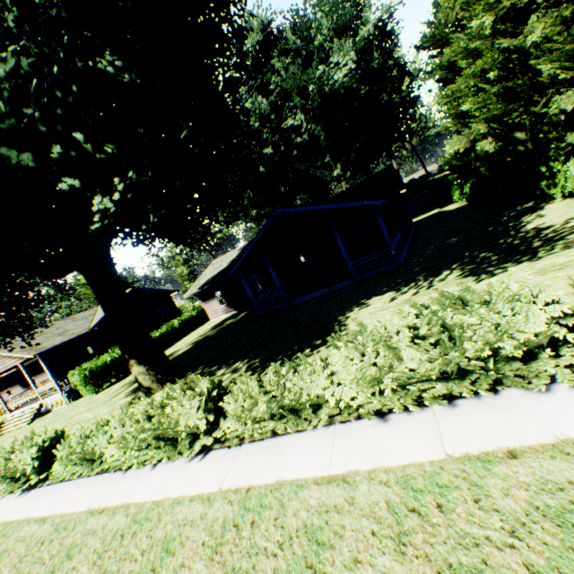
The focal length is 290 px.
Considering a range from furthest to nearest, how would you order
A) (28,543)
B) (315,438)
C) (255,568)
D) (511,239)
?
(511,239)
(28,543)
(315,438)
(255,568)

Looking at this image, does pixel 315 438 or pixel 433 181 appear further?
pixel 433 181

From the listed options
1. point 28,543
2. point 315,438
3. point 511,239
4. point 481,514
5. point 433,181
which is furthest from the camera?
point 433,181

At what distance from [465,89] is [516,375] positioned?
27.3 meters

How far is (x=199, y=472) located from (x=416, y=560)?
4634 millimetres

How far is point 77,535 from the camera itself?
19.6ft

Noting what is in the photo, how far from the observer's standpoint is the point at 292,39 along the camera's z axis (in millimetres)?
26938

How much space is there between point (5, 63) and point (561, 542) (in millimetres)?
13855

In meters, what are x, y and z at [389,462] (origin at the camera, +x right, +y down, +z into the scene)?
(1.51, 2.58, 4.23)

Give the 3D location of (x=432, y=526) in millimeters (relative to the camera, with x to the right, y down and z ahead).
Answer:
(1621, 2668, 3191)

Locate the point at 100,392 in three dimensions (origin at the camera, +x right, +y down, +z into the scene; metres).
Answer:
(-13.50, 7.64, 20.81)

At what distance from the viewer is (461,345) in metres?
4.73

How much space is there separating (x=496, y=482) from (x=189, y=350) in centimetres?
1973

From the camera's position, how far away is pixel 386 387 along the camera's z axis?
17.3 feet

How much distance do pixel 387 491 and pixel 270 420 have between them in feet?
10.2

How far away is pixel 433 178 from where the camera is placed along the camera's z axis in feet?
175

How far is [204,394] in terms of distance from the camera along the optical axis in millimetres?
7156

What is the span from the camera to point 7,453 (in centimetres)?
1066

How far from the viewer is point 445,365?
14.8ft

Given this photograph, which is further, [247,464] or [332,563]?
[247,464]

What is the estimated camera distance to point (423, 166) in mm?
66062

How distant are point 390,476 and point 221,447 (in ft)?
13.5

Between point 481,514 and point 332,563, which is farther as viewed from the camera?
point 332,563
